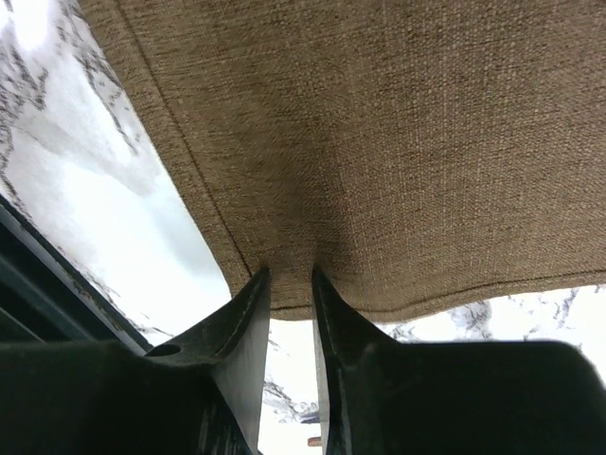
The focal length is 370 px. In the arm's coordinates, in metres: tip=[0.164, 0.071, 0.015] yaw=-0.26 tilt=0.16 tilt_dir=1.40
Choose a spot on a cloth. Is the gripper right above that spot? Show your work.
Cloth: at (409, 147)
Going straight down, the gripper lands at: (290, 278)
Error right in the image ≈ 0.037 m
Error up in the image ≈ 0.059 m
Image right, in the arm's axes = (cos(yaw), sin(yaw)) = (cos(-0.26), sin(-0.26)) = (0.966, -0.257)
Image up, in the arm's axes = (-sin(yaw), cos(yaw)) = (0.257, 0.966)
Move = error right · image right + error up · image up = 0.037 · (0.966, -0.257) + 0.059 · (0.257, 0.966) = (0.051, 0.047) m
Target = tip + move = (0.164, 0.071) + (0.051, 0.047) = (0.215, 0.118) m
Distance to move = √(0.051² + 0.047²) = 0.069 m
Lined up (within 0.02 m)? 0.069 ≥ 0.02, so no
